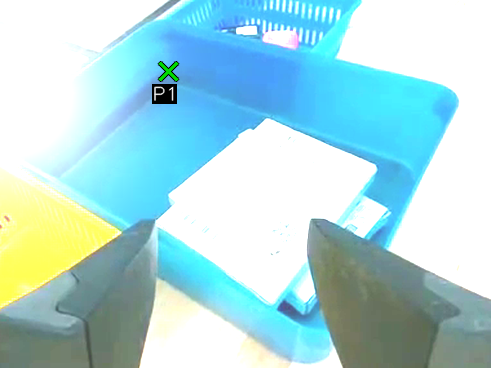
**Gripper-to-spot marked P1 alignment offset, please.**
left 3.9 centimeters / up 0.4 centimeters

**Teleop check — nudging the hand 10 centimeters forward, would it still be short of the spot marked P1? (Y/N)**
Y

